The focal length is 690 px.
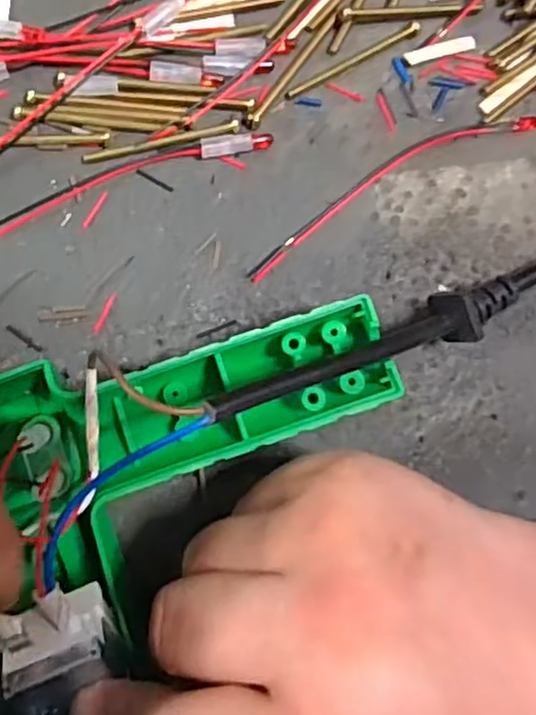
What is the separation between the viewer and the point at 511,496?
10.13 inches

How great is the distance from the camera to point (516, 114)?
0.849ft

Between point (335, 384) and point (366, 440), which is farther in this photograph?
point (366, 440)

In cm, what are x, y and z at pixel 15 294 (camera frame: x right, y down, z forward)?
(-8.8, -2.3, 22.9)

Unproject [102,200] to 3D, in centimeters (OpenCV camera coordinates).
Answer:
(-5.9, -5.7, 23.3)

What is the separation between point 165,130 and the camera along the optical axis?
0.233 m

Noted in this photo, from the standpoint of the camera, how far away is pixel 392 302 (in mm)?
246

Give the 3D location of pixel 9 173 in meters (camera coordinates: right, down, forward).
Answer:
(-0.092, -0.066, 0.227)

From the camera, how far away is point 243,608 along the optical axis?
170 millimetres

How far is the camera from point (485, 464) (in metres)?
0.253

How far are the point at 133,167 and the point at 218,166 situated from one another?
31 mm

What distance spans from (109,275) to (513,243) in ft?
0.476

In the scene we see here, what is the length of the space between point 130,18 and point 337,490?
17.6 cm

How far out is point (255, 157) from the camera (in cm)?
24.2

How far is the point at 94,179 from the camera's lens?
0.232 metres

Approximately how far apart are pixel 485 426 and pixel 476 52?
13.9 centimetres

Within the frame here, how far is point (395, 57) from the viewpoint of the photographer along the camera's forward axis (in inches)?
9.88

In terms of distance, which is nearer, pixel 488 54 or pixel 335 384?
pixel 335 384

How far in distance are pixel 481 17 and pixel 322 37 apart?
6.5 cm

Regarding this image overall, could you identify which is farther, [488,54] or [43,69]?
[488,54]

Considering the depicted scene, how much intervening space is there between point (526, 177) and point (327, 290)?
0.087 metres
